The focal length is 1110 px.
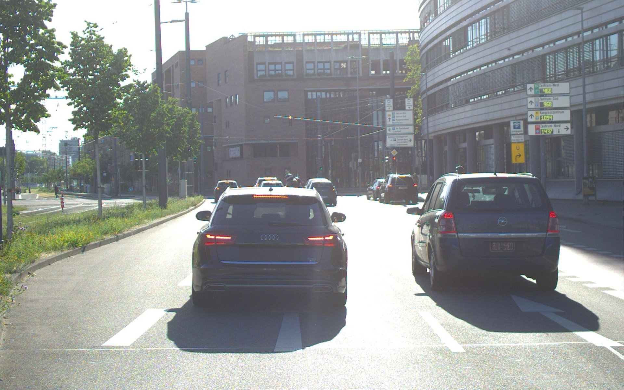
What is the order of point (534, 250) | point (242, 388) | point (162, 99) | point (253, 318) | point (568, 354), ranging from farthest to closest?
point (162, 99)
point (534, 250)
point (253, 318)
point (568, 354)
point (242, 388)

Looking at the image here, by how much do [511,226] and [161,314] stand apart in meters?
4.67

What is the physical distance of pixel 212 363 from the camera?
9386 mm

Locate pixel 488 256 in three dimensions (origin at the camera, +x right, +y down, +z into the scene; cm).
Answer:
(230, 84, 1432)

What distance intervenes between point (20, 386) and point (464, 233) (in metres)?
7.51

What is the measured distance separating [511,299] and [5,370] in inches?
294

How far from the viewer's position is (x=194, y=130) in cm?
5670

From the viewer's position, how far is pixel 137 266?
19.9 m

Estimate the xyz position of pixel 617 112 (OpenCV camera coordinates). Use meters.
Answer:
(14.04, -3.57, 50.84)

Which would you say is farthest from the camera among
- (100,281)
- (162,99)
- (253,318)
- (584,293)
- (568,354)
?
(162,99)

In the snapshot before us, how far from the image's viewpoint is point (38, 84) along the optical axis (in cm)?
2304

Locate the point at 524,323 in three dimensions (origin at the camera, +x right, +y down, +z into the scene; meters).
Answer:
(2.33, 1.43, 12.07)

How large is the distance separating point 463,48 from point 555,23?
57.3 ft

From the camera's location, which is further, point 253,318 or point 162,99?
point 162,99

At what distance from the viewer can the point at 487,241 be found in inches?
564

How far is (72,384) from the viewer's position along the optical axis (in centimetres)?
838

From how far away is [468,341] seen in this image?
1077 cm

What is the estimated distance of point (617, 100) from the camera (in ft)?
158

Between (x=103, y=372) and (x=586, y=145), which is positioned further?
(x=586, y=145)

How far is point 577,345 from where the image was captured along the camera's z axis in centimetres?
1048

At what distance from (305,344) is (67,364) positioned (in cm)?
230

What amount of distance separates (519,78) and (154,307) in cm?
4917
